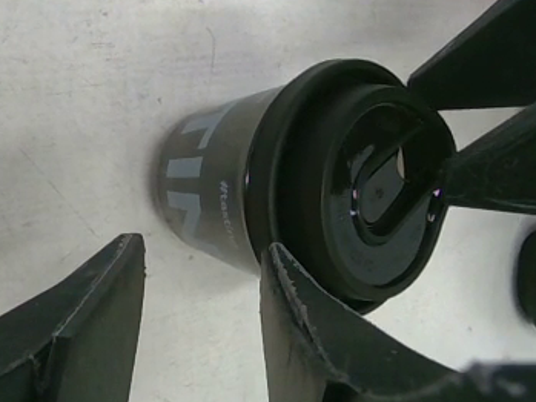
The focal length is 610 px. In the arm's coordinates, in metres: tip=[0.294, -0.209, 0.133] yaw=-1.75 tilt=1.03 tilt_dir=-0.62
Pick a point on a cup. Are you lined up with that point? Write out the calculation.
Cup: pixel (321, 164)
Where the gripper would land if lowered straight down: (44, 225)
Gap right in the picture ~ 0.047 m
Gap up in the picture ~ 0.023 m
Picture right, in the arm's axes = (cos(yaw), sin(yaw)) = (cos(-1.75), sin(-1.75)) = (-0.178, -0.984)
Picture up, in the arm's axes = (-sin(yaw), cos(yaw)) = (0.984, -0.178)
Move = gap right * picture right + gap up * picture up = 0.047 * (-0.178, -0.984) + 0.023 * (0.984, -0.178) = (0.014, -0.050) m
New position = tip + move = (0.294, -0.209) + (0.014, -0.050) = (0.308, -0.259) m
Length of the move = sqrt(0.014**2 + (-0.050)**2) = 0.052 m
Lined up (within 0.02 m)? 0.052 >= 0.02, so no
